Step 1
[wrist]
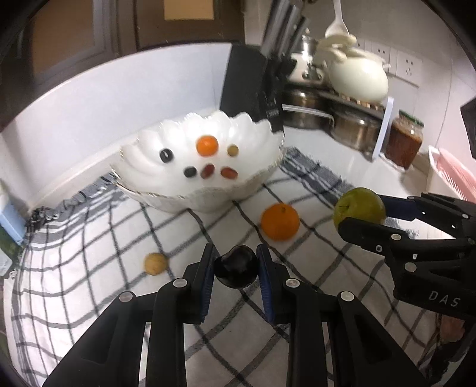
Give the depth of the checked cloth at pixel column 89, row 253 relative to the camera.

Somewhere near 0.203 metres.

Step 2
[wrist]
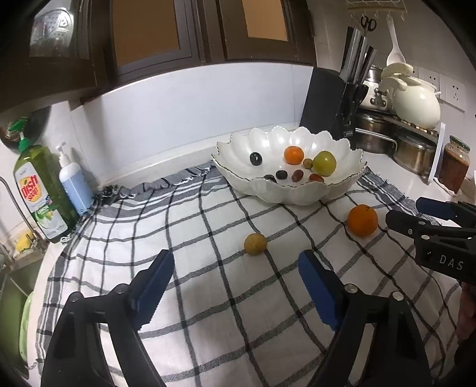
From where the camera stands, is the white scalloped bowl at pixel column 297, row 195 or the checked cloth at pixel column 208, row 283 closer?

It looks like the checked cloth is nearer.

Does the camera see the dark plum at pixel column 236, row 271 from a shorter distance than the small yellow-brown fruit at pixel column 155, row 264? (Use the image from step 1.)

yep

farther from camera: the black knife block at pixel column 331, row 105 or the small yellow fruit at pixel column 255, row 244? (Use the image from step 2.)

I'd go with the black knife block.

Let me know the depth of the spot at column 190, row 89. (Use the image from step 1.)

Roughly 0.395 metres from the viewpoint.

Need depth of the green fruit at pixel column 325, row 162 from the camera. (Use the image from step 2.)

Close to 0.310 metres.

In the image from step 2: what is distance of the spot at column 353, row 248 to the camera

About 0.198 metres.

